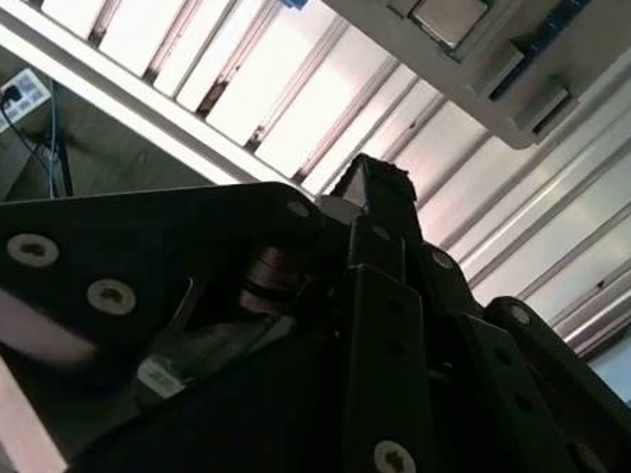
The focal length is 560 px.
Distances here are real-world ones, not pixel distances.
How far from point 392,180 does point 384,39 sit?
0.690 feet

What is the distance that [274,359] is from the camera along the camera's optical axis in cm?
8.0

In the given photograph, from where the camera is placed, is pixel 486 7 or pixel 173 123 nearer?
pixel 486 7

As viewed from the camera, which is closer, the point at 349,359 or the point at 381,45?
the point at 349,359

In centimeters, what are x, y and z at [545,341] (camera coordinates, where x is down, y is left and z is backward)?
(2.1, -4.6, -11.0)

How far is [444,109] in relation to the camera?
36.0 cm

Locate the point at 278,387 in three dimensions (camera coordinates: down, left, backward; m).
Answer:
(0.020, 0.005, -0.076)

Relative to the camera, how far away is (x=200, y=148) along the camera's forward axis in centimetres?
39.3

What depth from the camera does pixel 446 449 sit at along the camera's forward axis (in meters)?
0.081

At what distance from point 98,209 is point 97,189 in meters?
1.400

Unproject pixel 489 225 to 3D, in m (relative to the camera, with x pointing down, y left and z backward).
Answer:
(-0.008, -0.128, -0.404)

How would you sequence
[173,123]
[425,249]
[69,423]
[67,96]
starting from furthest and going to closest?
1. [67,96]
2. [173,123]
3. [425,249]
4. [69,423]

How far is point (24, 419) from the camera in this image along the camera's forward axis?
0.069 metres

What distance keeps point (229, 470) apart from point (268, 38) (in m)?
0.322

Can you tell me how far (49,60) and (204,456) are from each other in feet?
1.209

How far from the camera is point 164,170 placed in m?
1.349

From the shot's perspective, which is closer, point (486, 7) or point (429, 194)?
point (486, 7)

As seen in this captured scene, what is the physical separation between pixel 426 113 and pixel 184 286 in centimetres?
30.0

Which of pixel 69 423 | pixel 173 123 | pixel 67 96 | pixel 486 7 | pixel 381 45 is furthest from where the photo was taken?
pixel 67 96

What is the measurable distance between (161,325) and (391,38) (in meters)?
0.294

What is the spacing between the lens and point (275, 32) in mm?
344

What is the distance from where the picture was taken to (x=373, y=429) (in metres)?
0.067

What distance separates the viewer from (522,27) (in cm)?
31.9
